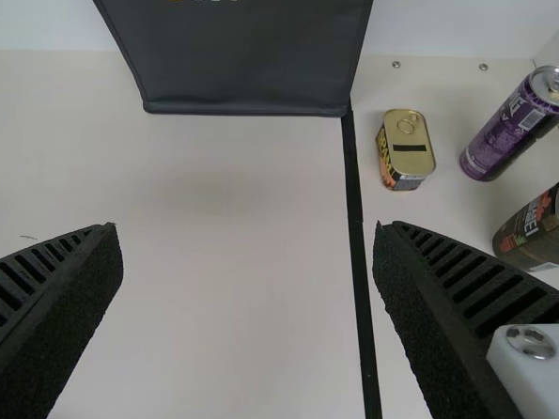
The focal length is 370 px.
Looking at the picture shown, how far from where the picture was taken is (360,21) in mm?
404

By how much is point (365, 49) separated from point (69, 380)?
1.983 feet

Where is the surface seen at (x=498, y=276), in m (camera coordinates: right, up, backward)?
(0.048, -0.015, -0.081)

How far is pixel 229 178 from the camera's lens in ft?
1.62

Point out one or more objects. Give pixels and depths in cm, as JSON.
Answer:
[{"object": "dark can", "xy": [536, 231], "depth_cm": 37.9}]

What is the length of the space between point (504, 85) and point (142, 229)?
0.58 metres

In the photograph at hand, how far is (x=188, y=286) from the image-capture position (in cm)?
43.3

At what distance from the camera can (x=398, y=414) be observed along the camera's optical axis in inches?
15.07

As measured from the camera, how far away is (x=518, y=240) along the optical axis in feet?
1.33

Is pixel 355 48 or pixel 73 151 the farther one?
pixel 73 151

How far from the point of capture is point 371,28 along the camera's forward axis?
0.55 meters

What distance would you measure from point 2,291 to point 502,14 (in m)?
0.66

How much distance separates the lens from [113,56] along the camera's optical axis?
1.902ft

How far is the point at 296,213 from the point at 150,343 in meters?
0.23

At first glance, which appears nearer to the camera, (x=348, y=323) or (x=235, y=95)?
(x=348, y=323)

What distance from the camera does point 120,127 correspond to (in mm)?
524

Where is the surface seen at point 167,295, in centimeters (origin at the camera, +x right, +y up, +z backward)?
(-13.0, -10.0, -42.7)

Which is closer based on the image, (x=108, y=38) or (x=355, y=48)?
(x=355, y=48)
